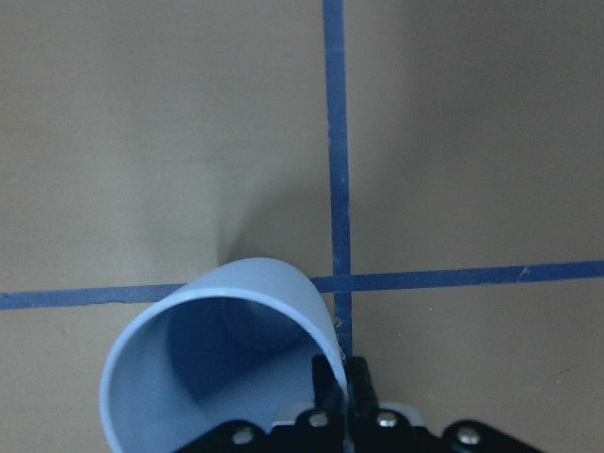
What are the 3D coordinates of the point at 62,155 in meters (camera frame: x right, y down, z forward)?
(-0.124, -0.037, 0.224)

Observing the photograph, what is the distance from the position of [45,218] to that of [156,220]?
0.058 metres

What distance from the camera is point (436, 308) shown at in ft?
0.802

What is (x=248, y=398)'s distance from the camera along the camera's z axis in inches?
7.97

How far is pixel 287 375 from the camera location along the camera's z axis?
0.721 ft

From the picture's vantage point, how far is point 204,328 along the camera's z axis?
0.216 metres

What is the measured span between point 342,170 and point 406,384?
0.430 feet

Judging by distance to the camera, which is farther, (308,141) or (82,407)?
(82,407)

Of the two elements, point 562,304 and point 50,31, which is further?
point 562,304

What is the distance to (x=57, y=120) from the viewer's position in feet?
0.721

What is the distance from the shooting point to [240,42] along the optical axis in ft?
0.694

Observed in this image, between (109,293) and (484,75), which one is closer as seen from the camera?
(484,75)

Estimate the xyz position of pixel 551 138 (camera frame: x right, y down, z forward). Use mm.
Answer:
(126, -46, 223)

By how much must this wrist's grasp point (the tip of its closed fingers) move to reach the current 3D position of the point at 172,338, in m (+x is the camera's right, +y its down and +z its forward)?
(-0.069, -0.010, 0.027)

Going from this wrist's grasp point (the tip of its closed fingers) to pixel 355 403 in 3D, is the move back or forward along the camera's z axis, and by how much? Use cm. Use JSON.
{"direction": "back", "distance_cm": 3.5}

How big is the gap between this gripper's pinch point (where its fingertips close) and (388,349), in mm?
98

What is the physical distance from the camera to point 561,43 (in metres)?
0.212

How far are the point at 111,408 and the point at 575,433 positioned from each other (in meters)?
0.267

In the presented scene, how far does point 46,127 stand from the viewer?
220mm

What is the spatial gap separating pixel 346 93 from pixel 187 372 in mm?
151

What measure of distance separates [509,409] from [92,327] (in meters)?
0.247

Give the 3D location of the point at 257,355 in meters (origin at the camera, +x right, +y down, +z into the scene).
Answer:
(-0.025, 0.068, 0.235)

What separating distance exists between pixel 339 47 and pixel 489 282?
0.148 m

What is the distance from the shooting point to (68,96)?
217mm

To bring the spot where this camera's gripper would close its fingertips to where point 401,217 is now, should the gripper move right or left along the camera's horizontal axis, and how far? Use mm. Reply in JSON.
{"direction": "right", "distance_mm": 39}
